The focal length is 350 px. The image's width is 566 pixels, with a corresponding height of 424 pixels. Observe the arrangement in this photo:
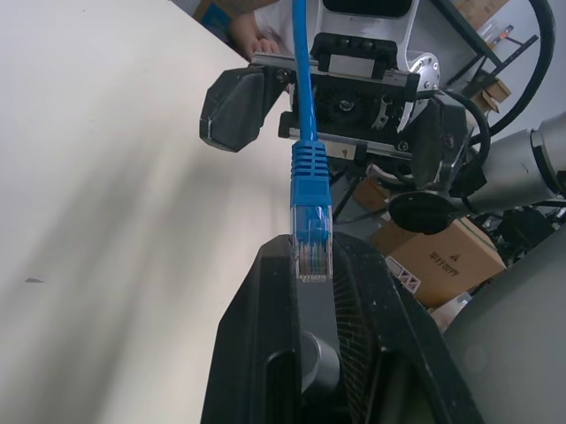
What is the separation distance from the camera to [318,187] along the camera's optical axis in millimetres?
96

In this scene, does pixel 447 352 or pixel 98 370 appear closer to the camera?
pixel 447 352

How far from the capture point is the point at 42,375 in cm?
15.1

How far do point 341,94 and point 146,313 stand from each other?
0.526 feet

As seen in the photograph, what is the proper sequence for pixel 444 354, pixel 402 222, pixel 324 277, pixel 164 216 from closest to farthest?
pixel 444 354 → pixel 324 277 → pixel 164 216 → pixel 402 222

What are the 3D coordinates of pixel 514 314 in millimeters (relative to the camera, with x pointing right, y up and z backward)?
(185, -82, -276)

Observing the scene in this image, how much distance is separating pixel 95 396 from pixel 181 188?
164 millimetres

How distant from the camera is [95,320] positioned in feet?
0.591

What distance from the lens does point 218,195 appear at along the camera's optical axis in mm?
310

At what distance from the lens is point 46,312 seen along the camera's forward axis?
0.549 ft

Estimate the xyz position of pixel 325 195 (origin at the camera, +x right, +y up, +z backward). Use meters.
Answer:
(0.012, 0.005, -0.096)

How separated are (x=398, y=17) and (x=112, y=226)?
20.0 centimetres

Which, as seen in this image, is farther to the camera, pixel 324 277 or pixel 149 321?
pixel 149 321

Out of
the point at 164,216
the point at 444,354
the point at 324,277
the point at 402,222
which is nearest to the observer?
the point at 444,354

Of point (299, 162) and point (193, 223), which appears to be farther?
point (193, 223)

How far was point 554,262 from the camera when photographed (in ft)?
0.910

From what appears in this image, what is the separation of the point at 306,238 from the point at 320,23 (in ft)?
0.389

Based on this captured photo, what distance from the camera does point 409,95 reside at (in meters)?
0.160

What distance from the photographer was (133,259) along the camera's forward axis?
21.7 centimetres

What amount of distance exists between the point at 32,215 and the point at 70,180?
0.037 m

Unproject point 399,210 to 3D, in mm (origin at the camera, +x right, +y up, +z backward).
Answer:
(111, 2, -333)

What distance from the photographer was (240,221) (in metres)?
0.306
